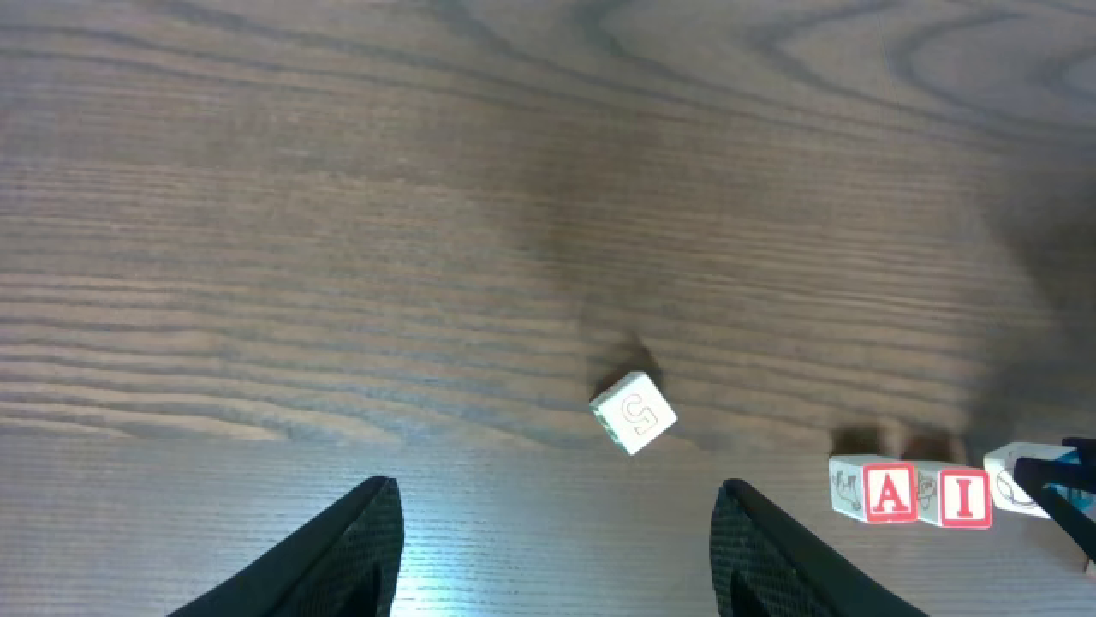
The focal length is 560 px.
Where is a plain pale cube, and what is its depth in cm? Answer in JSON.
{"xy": [1014, 499], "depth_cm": 29.8}
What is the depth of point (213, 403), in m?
0.29
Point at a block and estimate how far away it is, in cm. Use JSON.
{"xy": [634, 412], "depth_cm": 27.9}
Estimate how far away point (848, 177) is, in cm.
34.0
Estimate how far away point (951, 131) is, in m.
0.35
